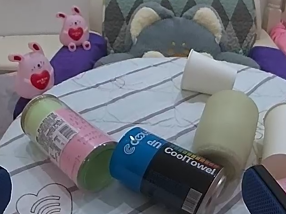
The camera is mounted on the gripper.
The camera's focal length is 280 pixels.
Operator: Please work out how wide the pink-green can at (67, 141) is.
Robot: 61 millimetres
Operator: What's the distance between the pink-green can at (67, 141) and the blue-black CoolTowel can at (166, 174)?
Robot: 110 millimetres
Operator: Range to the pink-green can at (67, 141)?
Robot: 291 millimetres
